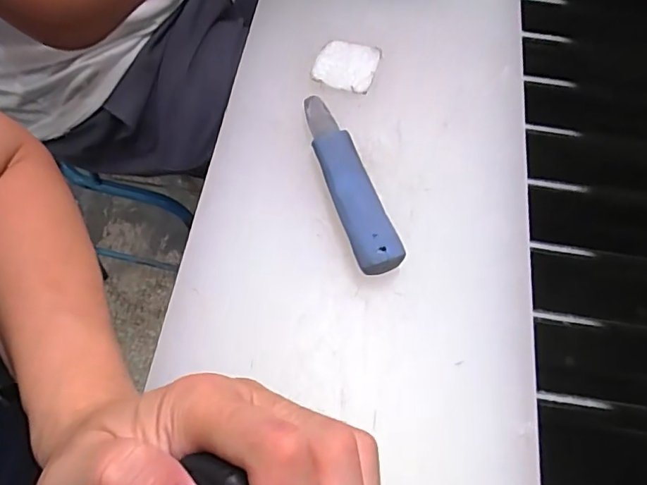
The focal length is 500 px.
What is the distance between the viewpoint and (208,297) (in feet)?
1.107

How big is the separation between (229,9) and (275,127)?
345 mm

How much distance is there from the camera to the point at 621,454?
1.139 feet

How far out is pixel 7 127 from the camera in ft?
1.080

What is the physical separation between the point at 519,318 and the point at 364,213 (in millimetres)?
125

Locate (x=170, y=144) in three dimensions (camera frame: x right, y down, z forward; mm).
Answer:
(-176, -113, 578)

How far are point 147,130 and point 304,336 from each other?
355 millimetres

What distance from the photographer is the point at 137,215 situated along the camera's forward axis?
3.889 feet

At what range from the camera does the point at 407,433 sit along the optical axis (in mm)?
299

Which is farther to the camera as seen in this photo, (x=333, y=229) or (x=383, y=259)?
(x=333, y=229)

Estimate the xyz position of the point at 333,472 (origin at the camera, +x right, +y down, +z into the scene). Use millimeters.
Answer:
(3, 79, 171)

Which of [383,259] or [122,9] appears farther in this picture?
[122,9]

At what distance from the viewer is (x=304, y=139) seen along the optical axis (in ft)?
1.267

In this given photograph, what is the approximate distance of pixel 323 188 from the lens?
0.373 m

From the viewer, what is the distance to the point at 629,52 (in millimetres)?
598

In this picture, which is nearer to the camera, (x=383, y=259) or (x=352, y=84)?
(x=383, y=259)

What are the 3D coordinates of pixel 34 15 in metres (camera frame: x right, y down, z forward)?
(-0.215, -0.169, 0.371)

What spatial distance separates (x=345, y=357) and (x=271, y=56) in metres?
0.257

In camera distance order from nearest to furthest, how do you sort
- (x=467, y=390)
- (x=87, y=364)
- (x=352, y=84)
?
1. (x=87, y=364)
2. (x=467, y=390)
3. (x=352, y=84)

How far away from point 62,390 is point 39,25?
285 millimetres

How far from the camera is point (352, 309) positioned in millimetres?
335

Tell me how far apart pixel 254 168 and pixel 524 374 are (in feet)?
0.787

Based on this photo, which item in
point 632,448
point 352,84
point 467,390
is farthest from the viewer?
point 352,84
